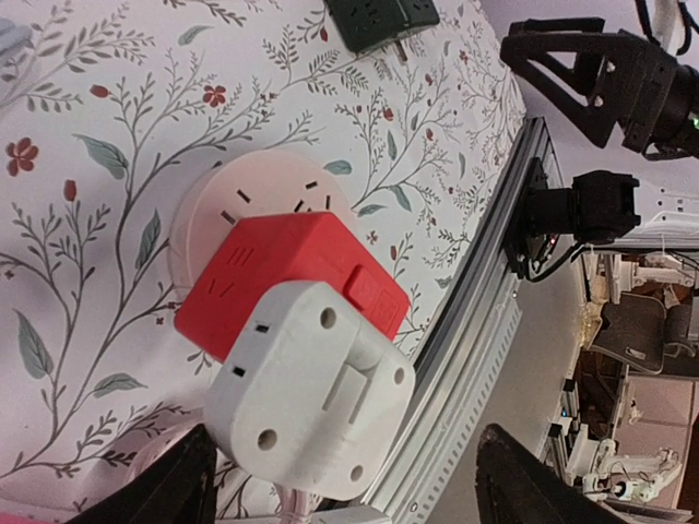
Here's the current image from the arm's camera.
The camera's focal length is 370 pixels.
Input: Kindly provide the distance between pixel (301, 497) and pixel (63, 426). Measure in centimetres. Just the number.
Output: 12.3
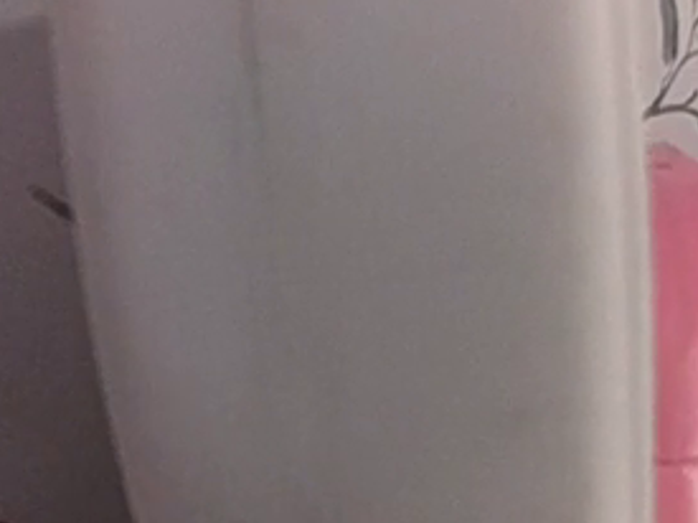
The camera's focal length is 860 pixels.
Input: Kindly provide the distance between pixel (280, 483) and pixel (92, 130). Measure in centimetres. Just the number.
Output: 2.1
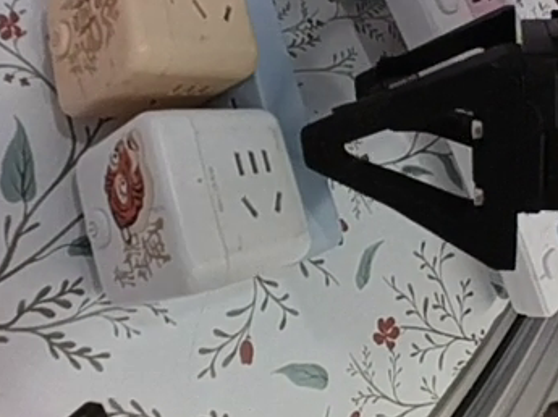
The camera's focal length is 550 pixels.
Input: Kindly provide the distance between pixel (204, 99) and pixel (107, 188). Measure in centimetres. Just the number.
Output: 5.0
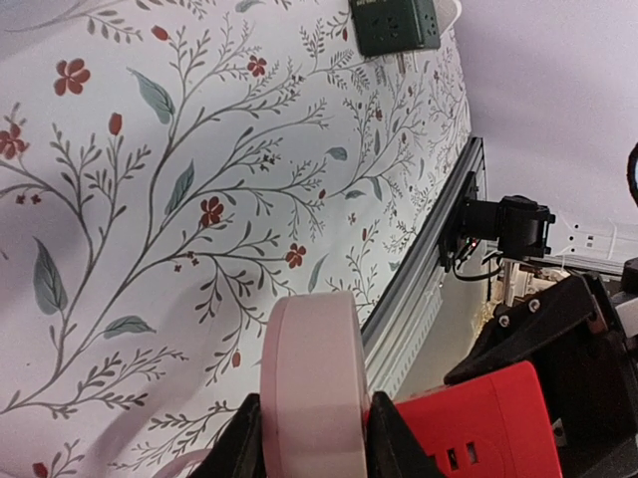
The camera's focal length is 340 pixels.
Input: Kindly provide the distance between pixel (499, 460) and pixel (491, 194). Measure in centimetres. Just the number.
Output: 70.4
